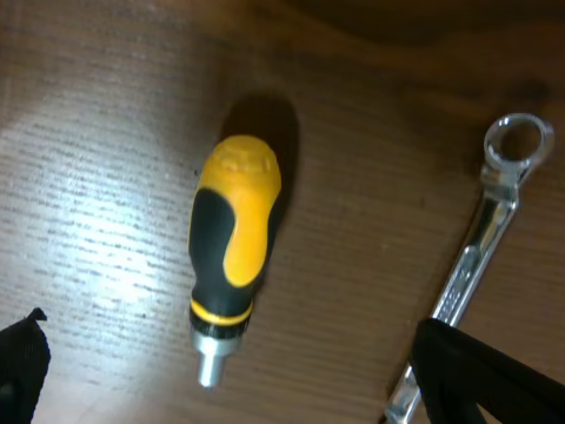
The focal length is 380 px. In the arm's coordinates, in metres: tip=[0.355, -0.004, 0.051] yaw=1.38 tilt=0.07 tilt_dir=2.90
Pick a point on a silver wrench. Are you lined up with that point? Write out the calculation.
Silver wrench: at (505, 172)
Spot straight below the gripper: (225, 275)
Error right in the image ≈ 0.103 m
Error up in the image ≈ 0.030 m
Image right, in the arm's axes = (cos(yaw), sin(yaw)) = (cos(1.38), sin(1.38)) = (0.190, 0.982)
Image up, in the arm's axes = (-sin(yaw), cos(yaw)) = (-0.982, 0.190)
Move = error right * image right + error up * image up = 0.103 * (0.190, 0.982) + 0.030 * (-0.982, 0.190) = (-0.010, 0.107) m
New position = tip + move = (0.355, -0.004) + (-0.010, 0.107) = (0.345, 0.103) m
Length of the move = sqrt((-0.010)^2 + 0.107^2) = 0.107 m
Lined up (within 0.02 m)? 0.107 >= 0.02, so no
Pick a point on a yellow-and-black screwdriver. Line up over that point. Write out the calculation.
Yellow-and-black screwdriver: at (236, 217)
Spot straight below the gripper: (225, 275)
Error right in the image ≈ 0.003 m
Error up in the image ≈ 0.022 m
Image right, in the arm's axes = (cos(yaw), sin(yaw)) = (cos(1.38), sin(1.38)) = (0.190, 0.982)
Image up, in the arm's axes = (-sin(yaw), cos(yaw)) = (-0.982, 0.190)
Move = error right * image right + error up * image up = 0.003 * (0.190, 0.982) + 0.022 * (-0.982, 0.190) = (-0.021, 0.007) m
New position = tip + move = (0.355, -0.004) + (-0.021, 0.007) = (0.334, 0.003) m
Length of the move = sqrt((-0.021)^2 + 0.007^2) = 0.022 m
Already lined up (within 0.02 m)? 0.022 >= 0.02, so no
